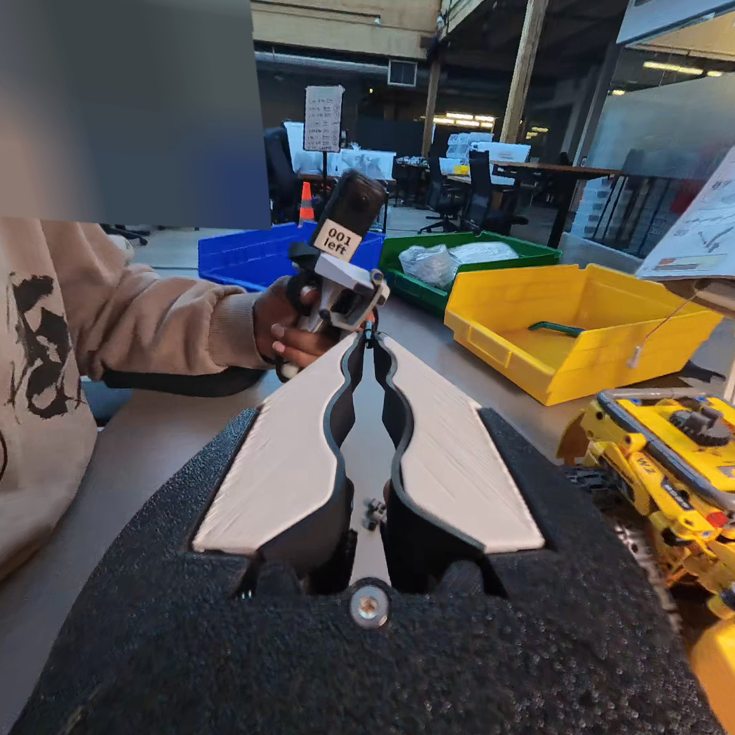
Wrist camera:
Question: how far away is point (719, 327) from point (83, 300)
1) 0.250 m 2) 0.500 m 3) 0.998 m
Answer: 3

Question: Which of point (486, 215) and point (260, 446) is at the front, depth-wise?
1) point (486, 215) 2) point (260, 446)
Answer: 2

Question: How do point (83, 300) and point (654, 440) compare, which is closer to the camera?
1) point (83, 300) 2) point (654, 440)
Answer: 2

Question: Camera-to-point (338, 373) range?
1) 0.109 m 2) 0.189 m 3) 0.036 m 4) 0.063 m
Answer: 1

